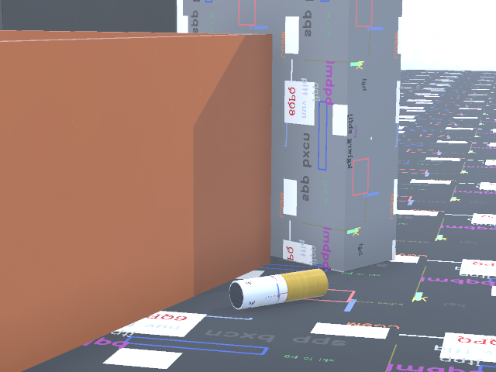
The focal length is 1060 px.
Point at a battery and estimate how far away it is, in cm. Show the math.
Pixel: (277, 288)
Endpoints: (229, 296), (327, 281)
Size in pixels = √((327 − 229)² + (296 − 281)²) = 99 px
True size ≈ 6.7 cm
Depth = focal length × true size / size in pixels = 1060 × 6.7 / 99 = 71.7 cm
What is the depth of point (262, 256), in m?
0.785
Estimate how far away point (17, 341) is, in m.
0.548
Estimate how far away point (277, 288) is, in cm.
67.6
